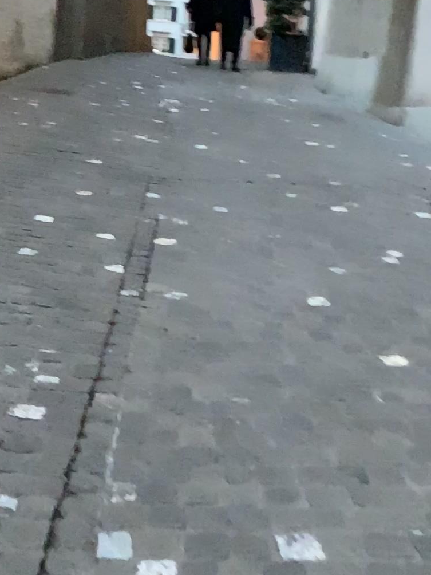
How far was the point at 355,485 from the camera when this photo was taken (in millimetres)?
2398

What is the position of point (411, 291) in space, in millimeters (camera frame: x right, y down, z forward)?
(870, 21, 4024)

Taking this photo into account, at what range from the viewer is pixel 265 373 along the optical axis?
3.09 m

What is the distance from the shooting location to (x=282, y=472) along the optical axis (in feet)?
8.04

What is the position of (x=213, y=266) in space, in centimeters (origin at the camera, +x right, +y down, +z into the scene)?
(-1, -10, 421)

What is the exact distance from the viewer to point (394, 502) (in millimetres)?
2323

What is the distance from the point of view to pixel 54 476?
2370 millimetres

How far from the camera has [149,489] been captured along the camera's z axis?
2.35 m

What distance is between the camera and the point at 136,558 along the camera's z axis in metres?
2.05

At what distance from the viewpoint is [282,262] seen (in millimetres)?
4342

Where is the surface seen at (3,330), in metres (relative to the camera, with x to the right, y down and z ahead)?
(-0.76, 0.16, 3.27)

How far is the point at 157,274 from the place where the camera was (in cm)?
404
